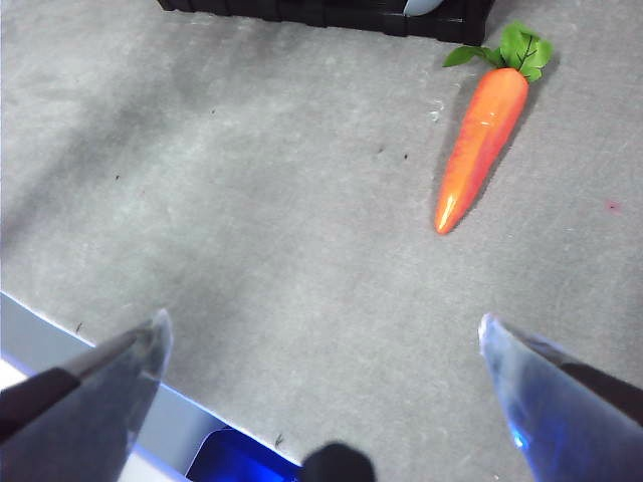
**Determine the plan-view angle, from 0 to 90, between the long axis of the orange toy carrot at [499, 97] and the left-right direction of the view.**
58°.

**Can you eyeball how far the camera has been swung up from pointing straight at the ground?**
29°.

